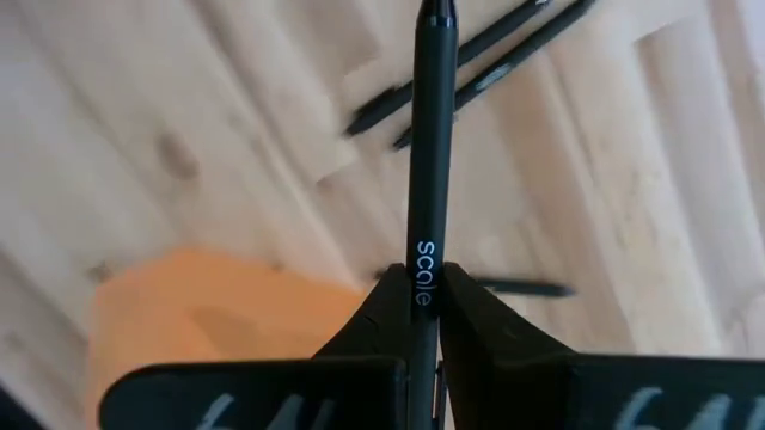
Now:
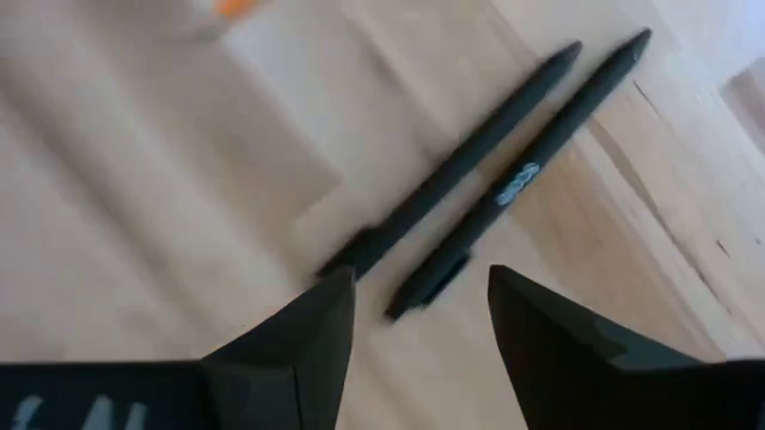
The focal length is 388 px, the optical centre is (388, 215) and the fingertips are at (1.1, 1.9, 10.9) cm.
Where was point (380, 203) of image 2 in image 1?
[406, 70]
